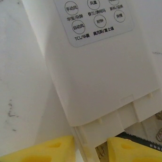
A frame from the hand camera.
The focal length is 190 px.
Give me the range from the camera to the white remote control at (95, 69). The depth is 3.3 inches.
Report the horizontal and vertical correction that brings the gripper in line with the white remote control at (95, 69). Roughly 0.1 inches right and 1.5 inches up.
